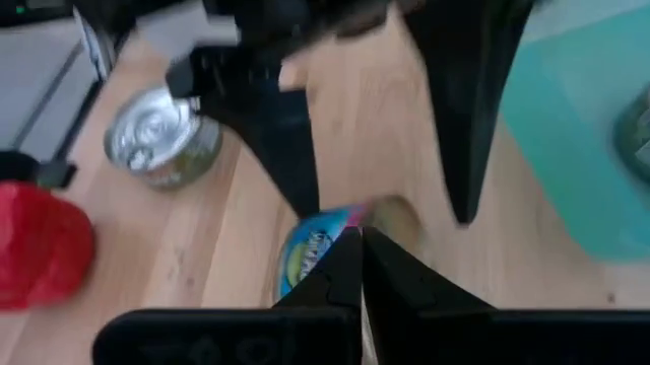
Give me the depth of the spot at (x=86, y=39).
Around 34.4 centimeters.
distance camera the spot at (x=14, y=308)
Around 21.1 centimeters.
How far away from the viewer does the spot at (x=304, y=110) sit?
It's 17.4 centimeters away.
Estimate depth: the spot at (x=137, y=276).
I'd say 23.3 centimeters.
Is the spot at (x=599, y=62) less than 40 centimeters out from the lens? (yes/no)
Yes.
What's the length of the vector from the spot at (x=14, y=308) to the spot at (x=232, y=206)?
Around 15.2 centimeters.
